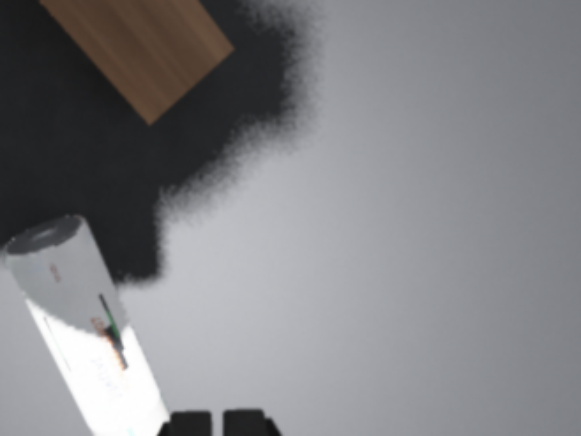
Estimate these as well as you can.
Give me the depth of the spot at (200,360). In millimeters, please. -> approx. 164 mm
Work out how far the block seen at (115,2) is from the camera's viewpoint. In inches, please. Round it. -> approx. 5 in
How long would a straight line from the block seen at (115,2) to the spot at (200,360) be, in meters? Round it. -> approx. 0.09 m
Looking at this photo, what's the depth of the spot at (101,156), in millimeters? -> approx. 140 mm
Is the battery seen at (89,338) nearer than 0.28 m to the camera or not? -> yes
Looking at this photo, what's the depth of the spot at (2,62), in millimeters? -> approx. 127 mm
